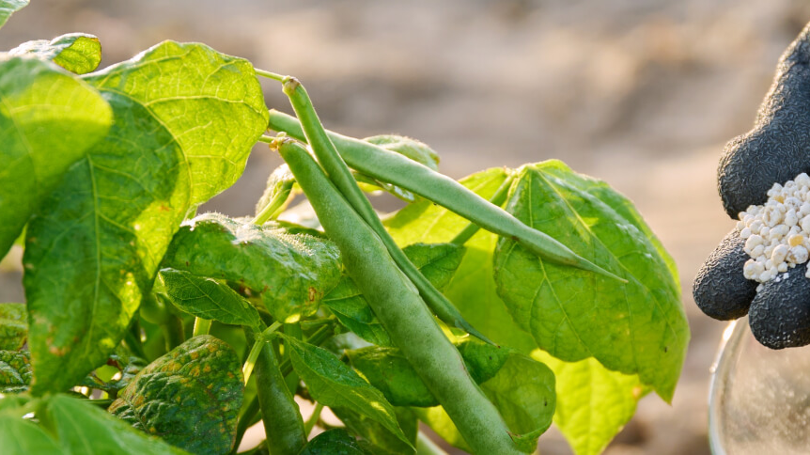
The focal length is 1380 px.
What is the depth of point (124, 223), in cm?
32.6
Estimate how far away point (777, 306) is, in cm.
41.7
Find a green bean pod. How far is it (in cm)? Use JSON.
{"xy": [442, 194], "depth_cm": 41.0}
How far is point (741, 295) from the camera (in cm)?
43.3
